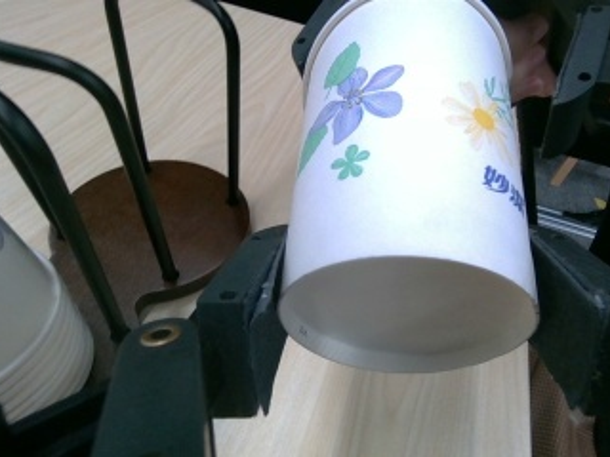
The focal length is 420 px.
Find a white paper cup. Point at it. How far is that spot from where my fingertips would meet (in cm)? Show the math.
Where the fingertips would meet: at (399, 256), depth ~ 11.4 cm
White paper cup: at (406, 299), depth ~ 7.3 cm
Forward = object depth - fingertip depth = 7.3 - 11.4 = -4.1 cm
Right of the fingertips ~ -0.2 cm
Down from the fingertips ~ 0.5 cm
Distance = sqrt(forward**2 + right**2 + down**2) = sqrt((-4.1)**2 + (-0.2)**2 + 0.5**2) = 4.1 cm
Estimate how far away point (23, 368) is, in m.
0.138
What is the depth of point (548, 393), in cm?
29.0
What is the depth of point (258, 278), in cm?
7.2
